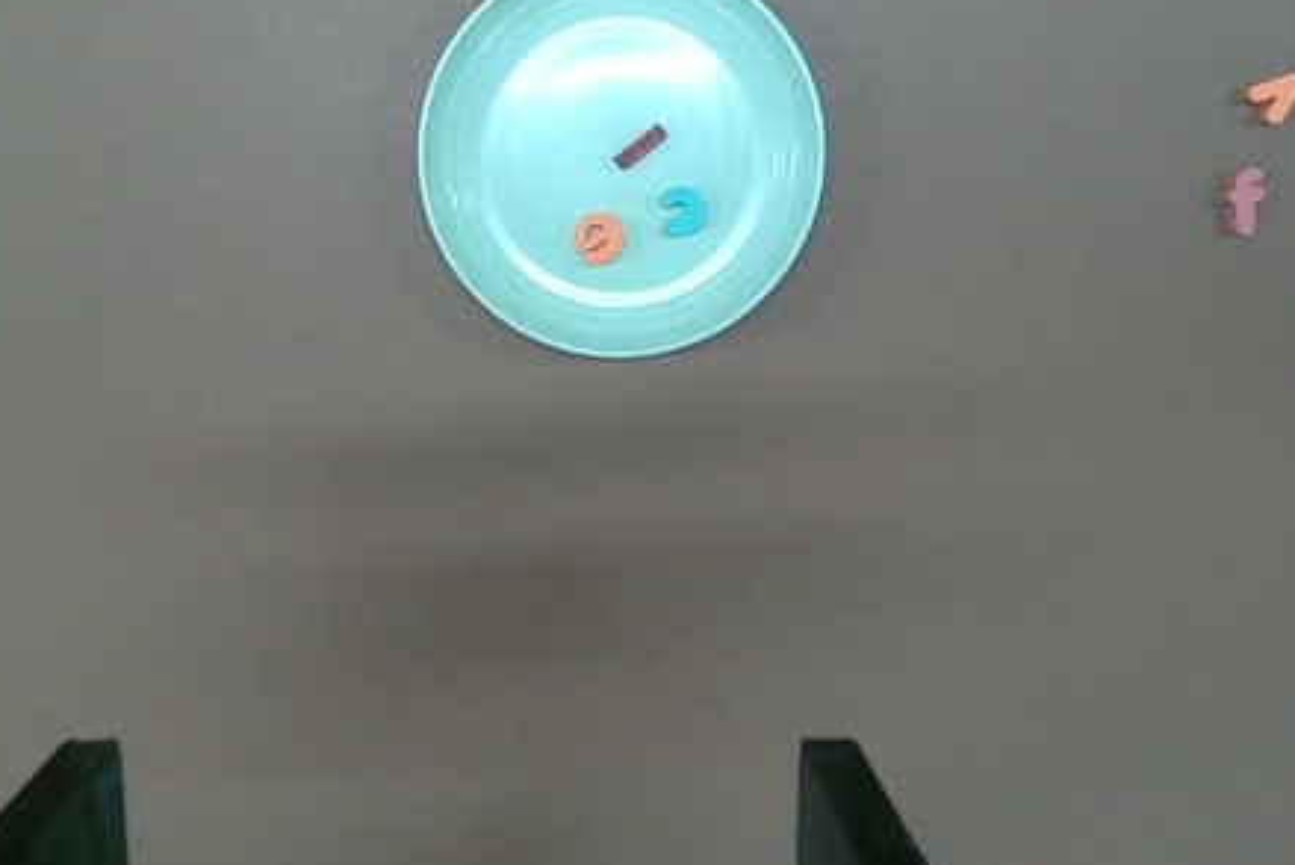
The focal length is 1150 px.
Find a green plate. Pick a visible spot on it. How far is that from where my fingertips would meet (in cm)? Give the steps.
Where the fingertips would meet: at (465, 764), depth ≈ 16.4 cm
Green plate: at (603, 51), depth ≈ 56.6 cm
Forward = object depth - fingertip depth = 56.6 - 16.4 = 40.2 cm
Right of the fingertips ≈ 4.3 cm
Down from the fingertips ≈ -20.1 cm
Total distance = sqrt(forward^2 + right^2 + down^2) = sqrt(40.2^2 + 4.3^2 + (-20.1)^2) = 45.2 cm
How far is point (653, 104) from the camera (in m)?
0.569
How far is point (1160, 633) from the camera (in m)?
0.606
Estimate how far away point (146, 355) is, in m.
0.602
